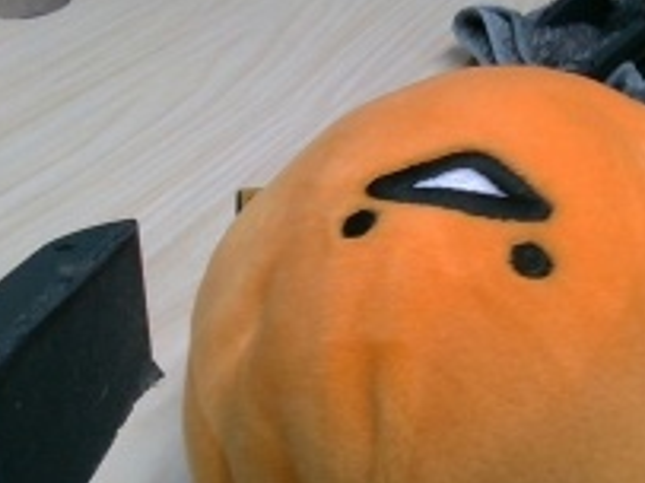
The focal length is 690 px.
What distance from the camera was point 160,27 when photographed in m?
0.397

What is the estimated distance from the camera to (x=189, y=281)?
24.4 centimetres

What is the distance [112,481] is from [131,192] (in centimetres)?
12.7

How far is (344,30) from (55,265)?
33.1 centimetres

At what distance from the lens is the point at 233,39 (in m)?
0.383

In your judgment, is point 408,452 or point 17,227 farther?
point 17,227

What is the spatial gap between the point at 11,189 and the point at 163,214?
0.067m

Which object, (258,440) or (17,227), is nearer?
(258,440)

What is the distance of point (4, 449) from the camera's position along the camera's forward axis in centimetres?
6.7

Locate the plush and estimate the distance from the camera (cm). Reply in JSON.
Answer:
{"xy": [468, 398], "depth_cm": 7.1}

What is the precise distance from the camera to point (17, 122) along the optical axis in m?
0.327

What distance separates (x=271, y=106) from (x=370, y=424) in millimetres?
271

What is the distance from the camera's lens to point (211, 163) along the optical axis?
0.296 meters

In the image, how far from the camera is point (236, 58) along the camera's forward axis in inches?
14.39

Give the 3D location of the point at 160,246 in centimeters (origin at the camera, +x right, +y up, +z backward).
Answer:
(-5.8, -0.1, -25.8)

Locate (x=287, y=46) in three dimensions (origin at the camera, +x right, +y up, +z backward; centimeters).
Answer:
(-1.8, 10.7, -37.4)

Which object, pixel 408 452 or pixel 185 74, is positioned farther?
pixel 185 74

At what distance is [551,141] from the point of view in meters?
0.089
